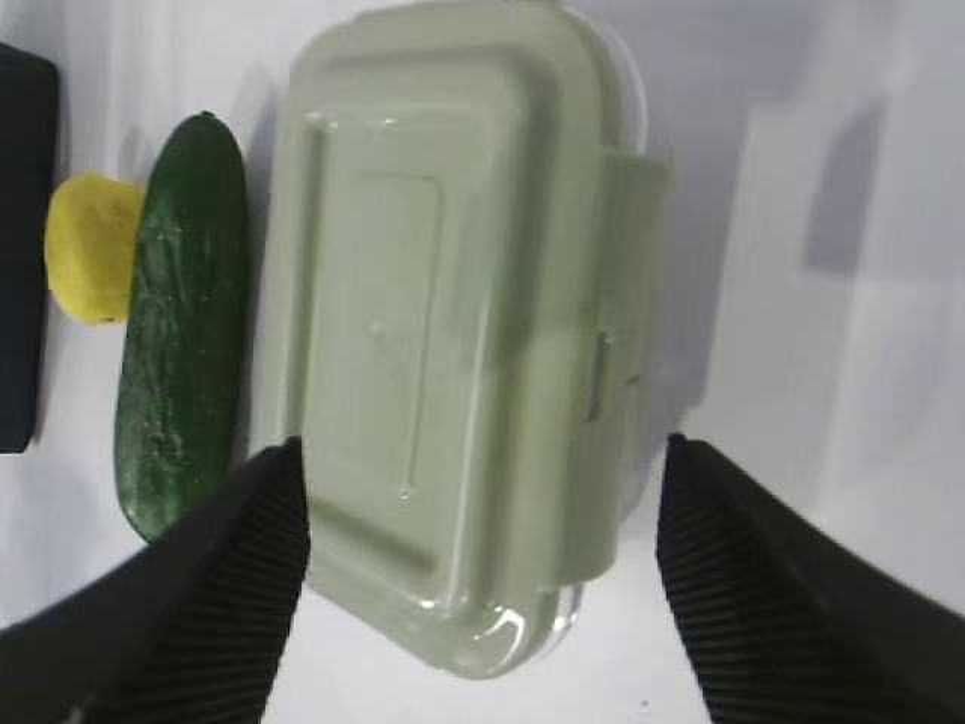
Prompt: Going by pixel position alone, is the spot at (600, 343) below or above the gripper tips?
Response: above

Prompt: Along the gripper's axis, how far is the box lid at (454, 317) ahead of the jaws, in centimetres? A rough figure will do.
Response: 4

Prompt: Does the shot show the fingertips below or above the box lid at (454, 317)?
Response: below

